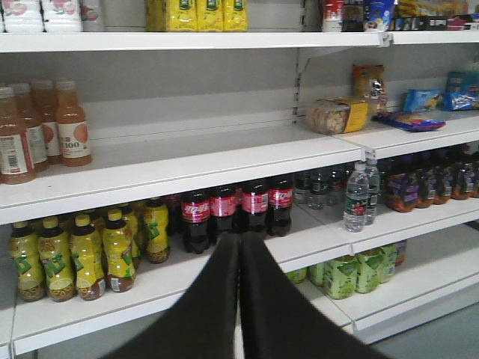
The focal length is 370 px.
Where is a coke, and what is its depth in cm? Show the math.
Pixel: (280, 194)
Edge pixels: (269, 203), (291, 205)
Size in the image = sqrt((291 - 269)**2 + (205 - 203)**2) = 22 px
Real size ~ 6.8 cm
Depth = focal length * real size / size in the image = 370 * 6.8 / 22 = 114.4 cm
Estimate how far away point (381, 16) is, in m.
1.025
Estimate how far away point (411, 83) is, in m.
1.480
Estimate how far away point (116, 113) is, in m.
1.033
